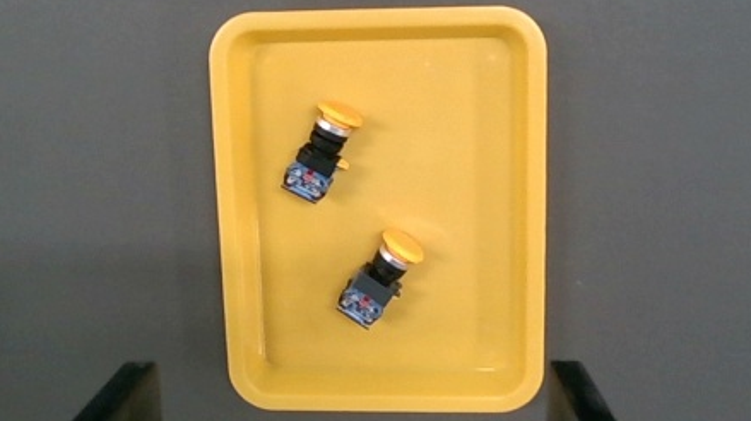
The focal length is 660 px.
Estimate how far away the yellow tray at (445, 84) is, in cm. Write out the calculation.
Real size ≈ 33.2 cm
Edges: (378, 9), (378, 409)
Apparent size = 409 − 9 = 400 px
Depth = focal length × real size ÷ apparent size = 660 × 33.2 ÷ 400 = 54.8 cm
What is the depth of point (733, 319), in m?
0.56
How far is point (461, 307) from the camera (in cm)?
56.9
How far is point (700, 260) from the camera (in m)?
0.55
